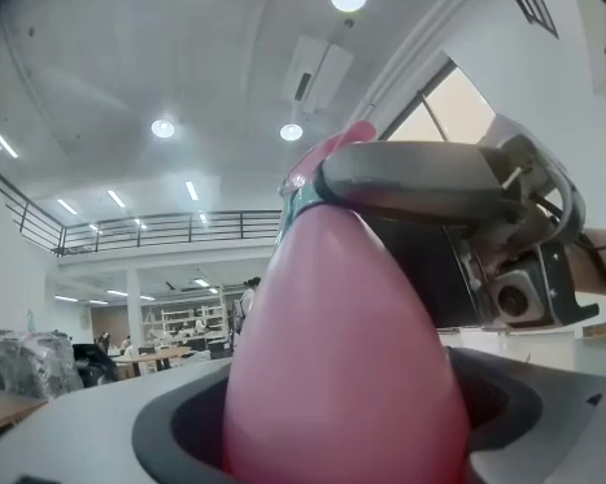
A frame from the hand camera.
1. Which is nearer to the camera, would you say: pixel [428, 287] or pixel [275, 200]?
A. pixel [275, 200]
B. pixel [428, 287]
B.
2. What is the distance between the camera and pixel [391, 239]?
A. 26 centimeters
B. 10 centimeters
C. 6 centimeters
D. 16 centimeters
B.
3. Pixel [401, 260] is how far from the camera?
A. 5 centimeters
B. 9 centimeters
B.
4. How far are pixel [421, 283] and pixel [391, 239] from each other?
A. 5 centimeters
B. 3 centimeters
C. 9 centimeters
B.
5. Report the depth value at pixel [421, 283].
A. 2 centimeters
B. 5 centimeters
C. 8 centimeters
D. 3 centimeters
C.
